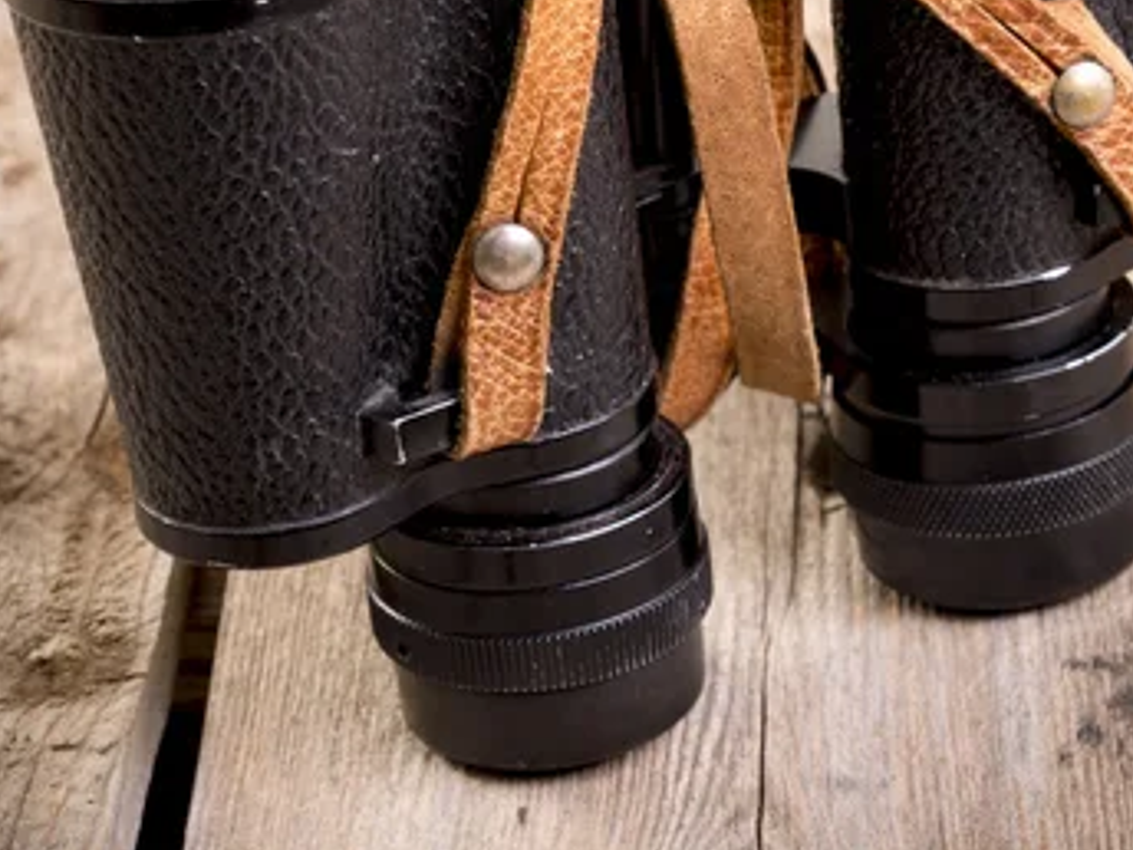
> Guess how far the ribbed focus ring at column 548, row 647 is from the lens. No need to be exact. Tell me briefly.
I'd estimate 0.52 m.
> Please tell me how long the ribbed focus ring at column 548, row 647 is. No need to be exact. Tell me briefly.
It's 0.03 m long.
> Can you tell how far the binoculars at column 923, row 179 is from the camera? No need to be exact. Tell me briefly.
About 0.53 m.
